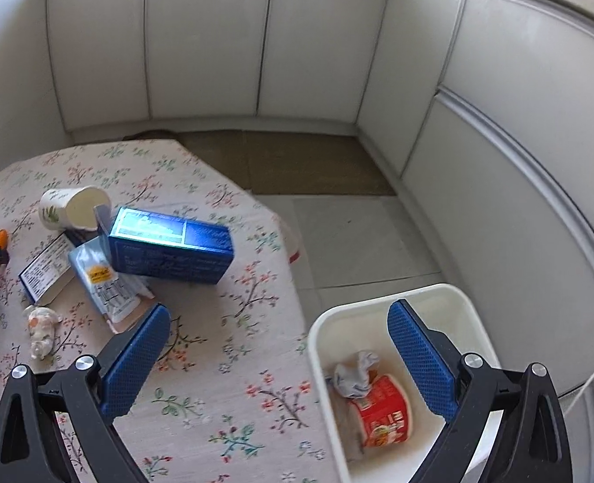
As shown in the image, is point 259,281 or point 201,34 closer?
point 259,281

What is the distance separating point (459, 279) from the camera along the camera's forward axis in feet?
1.89

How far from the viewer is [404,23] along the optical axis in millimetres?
594

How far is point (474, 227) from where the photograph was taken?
51.6cm

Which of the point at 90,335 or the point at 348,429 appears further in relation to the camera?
the point at 348,429

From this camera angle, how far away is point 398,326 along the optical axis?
0.327ft

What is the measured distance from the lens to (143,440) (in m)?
0.15

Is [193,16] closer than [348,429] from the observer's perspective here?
No

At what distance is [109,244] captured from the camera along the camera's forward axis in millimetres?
184

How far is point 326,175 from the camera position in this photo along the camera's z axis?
34.45 inches

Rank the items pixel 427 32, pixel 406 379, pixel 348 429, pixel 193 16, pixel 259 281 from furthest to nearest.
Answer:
pixel 193 16, pixel 427 32, pixel 406 379, pixel 348 429, pixel 259 281

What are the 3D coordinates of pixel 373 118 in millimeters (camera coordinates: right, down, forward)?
(285, -444, 892)

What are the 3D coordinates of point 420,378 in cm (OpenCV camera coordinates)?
(4.3, 4.8, 7.9)

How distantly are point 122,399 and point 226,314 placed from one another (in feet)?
0.61

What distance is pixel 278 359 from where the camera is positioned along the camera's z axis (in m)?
0.22

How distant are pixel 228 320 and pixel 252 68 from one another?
85.0 cm

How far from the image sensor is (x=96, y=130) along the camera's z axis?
31.13 inches

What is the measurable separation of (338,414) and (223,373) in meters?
0.26

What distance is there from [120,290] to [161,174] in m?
0.21

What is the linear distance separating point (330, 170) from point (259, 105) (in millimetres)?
356

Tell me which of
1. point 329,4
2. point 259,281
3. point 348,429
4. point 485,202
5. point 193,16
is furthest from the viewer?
point 329,4

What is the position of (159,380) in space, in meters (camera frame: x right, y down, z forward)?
(-0.115, 0.121, 0.190)

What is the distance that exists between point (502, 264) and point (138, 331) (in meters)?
0.60
